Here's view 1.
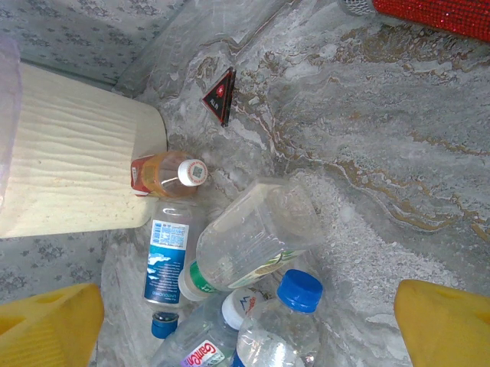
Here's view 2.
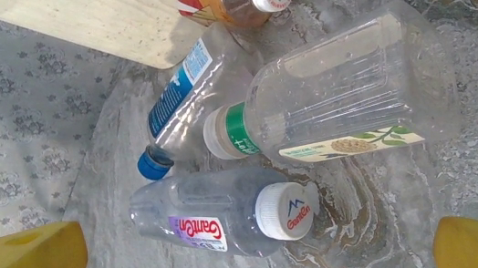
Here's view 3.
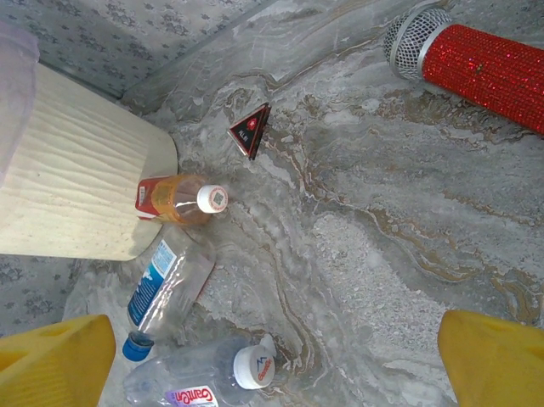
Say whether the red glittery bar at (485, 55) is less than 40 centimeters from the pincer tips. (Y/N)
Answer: Y.
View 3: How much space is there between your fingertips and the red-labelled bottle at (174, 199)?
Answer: Roughly 29.3 centimeters.
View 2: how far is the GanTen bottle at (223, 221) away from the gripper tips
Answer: Roughly 12.0 centimeters.
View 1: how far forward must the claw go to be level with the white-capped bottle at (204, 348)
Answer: Roughly 10.5 centimeters.
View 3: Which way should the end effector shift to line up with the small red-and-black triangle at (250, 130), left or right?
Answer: Left.
